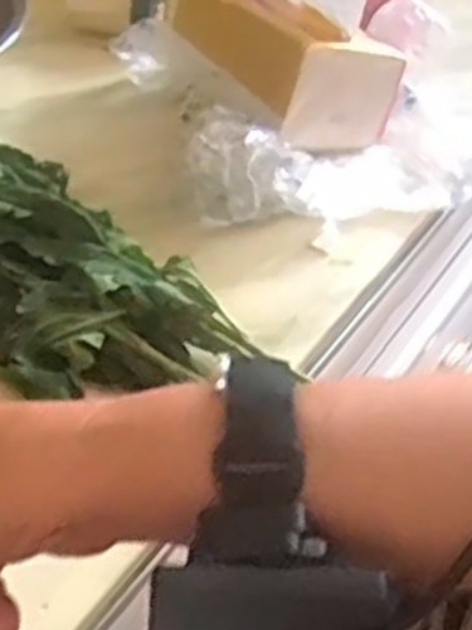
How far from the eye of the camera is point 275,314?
0.575m

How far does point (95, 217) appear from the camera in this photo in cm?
56.9

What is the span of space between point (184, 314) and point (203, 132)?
5.18 inches

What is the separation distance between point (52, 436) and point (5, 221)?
26.0cm

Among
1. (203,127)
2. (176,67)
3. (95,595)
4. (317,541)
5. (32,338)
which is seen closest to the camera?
(317,541)

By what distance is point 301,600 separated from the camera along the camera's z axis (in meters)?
0.287

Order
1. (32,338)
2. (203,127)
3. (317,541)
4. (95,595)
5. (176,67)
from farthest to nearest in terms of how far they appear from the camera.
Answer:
(176,67) → (203,127) → (32,338) → (95,595) → (317,541)

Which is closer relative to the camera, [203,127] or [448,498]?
[448,498]

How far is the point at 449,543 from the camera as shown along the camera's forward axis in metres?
0.298

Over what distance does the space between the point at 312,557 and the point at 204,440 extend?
1.93 inches

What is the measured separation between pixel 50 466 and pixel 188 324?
21.7 cm

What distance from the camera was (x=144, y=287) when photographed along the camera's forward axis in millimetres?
527

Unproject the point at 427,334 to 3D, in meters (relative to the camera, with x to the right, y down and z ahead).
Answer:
(0.185, 0.019, 0.918)

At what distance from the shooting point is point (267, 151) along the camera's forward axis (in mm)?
595

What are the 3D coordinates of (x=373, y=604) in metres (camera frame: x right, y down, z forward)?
(0.041, 0.084, 0.287)

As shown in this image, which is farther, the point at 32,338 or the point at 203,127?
the point at 203,127

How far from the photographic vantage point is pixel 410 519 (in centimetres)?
30.0

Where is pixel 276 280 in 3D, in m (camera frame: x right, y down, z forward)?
(0.025, -0.022, 0.598)

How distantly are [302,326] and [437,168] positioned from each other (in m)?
0.184

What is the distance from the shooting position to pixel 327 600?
28.7 centimetres

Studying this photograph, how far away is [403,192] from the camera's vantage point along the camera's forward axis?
0.653 m

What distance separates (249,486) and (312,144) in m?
0.374

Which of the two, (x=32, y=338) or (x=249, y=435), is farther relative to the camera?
(x=32, y=338)
